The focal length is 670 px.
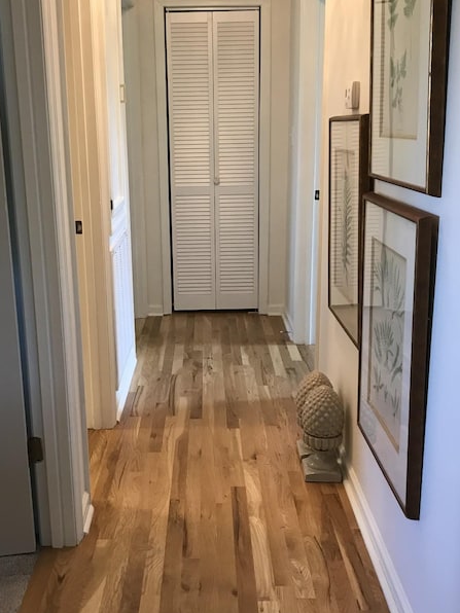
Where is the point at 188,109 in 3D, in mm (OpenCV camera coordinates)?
(-287, -1368, 4579)

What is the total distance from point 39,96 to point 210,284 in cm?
311

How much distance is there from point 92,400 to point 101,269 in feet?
2.11

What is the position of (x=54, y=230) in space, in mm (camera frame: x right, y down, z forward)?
(-533, -229, 1989)

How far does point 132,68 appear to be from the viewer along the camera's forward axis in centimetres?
444

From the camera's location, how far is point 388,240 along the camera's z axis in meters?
1.89

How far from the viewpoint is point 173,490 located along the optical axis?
263 centimetres

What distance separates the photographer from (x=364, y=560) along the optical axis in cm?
222

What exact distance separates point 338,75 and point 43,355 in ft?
5.38

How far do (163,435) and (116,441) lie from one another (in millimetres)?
215

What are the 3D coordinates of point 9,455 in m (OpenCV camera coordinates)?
(-0.71, 0.48, 2.14)

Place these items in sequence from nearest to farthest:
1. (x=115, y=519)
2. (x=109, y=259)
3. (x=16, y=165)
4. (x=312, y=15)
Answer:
(x=16, y=165)
(x=115, y=519)
(x=109, y=259)
(x=312, y=15)

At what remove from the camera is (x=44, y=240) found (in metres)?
1.99

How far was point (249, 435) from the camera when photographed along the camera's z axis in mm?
3081

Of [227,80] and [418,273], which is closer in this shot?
[418,273]

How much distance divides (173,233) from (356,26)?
2601 mm

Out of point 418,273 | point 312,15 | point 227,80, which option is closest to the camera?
point 418,273

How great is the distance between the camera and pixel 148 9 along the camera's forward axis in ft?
14.3

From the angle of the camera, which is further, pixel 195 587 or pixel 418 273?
pixel 195 587

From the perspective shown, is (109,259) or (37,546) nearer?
(37,546)

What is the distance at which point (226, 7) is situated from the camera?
14.5 feet

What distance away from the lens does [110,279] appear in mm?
3045

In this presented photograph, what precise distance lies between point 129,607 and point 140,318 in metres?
3.04
